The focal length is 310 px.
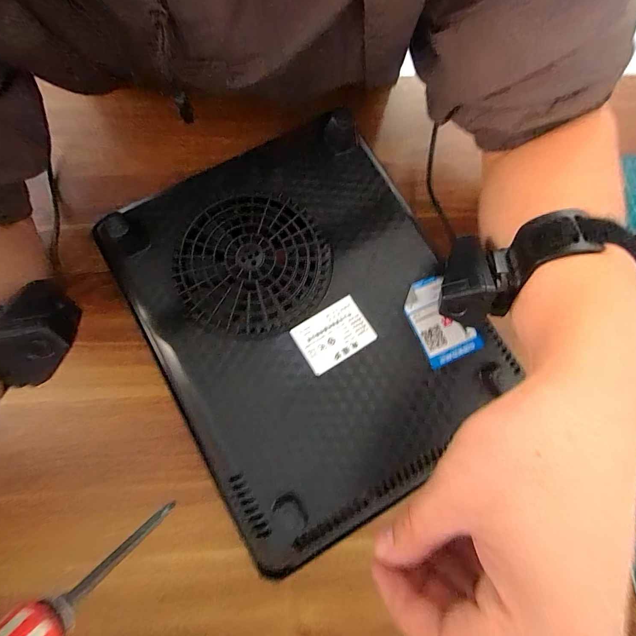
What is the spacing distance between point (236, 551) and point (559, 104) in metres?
0.399

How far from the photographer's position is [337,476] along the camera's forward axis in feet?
0.840

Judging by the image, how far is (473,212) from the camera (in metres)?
0.336

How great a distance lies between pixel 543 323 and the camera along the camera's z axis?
0.161 metres

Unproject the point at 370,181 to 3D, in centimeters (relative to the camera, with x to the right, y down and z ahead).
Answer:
(4.6, -12.2, 28.6)

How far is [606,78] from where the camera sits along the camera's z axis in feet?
0.660

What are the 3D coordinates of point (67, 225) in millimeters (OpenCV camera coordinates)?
(-249, -91, 309)

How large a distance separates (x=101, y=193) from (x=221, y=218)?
157mm

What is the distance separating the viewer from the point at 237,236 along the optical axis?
25.3 centimetres

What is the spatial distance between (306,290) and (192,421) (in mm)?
144

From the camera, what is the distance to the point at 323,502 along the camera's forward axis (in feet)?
0.810

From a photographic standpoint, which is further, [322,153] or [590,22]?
[322,153]

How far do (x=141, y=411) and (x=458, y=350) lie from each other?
27.0cm

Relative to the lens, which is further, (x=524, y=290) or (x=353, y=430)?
(x=353, y=430)

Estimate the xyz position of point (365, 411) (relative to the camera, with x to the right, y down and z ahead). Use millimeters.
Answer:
(41, 82, 275)

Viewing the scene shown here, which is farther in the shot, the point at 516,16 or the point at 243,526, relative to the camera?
the point at 243,526

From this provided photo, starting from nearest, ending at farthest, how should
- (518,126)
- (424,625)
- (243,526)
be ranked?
(424,625), (518,126), (243,526)

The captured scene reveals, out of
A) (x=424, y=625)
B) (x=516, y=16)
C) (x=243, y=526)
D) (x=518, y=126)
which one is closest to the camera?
(x=424, y=625)

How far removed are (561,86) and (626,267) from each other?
0.125 metres

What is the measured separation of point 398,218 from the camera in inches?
10.60

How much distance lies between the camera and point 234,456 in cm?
25.7

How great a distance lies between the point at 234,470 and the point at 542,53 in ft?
1.152

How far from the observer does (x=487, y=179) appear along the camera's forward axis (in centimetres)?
26.5
